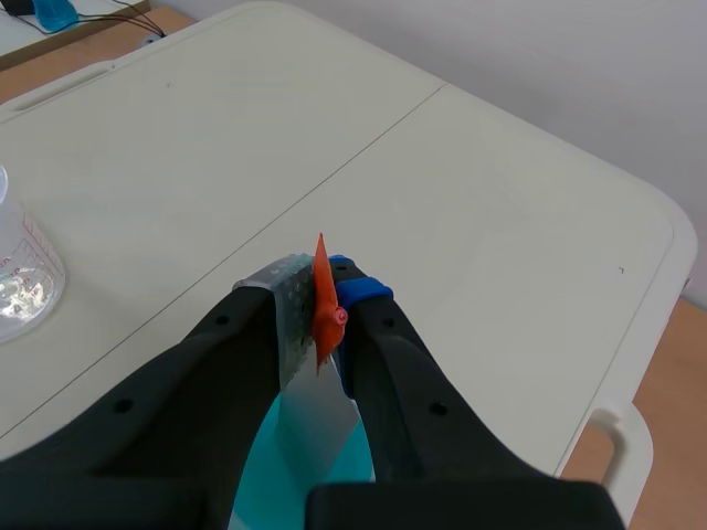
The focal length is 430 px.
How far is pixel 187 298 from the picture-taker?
0.969 ft

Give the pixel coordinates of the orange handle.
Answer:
[324, 305]

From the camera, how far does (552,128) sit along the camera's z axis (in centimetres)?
55.0

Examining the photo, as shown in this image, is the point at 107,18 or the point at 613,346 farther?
the point at 107,18

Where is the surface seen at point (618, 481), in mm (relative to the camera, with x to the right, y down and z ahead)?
(158, 134, 261)

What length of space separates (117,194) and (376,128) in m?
0.229

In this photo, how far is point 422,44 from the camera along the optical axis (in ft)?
1.941

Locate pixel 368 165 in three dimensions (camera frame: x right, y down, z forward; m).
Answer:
(0.007, -0.085, 0.378)

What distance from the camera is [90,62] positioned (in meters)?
0.783

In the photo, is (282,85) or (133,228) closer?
(133,228)

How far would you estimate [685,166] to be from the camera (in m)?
0.479

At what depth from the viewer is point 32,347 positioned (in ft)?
0.880

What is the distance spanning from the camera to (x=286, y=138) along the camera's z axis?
0.391 meters

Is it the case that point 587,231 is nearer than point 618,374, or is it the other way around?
point 618,374

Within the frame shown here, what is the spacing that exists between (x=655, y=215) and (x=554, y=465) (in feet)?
0.785

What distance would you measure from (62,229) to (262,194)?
0.150m

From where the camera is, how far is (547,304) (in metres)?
0.311

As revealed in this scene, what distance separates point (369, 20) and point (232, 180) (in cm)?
40.2
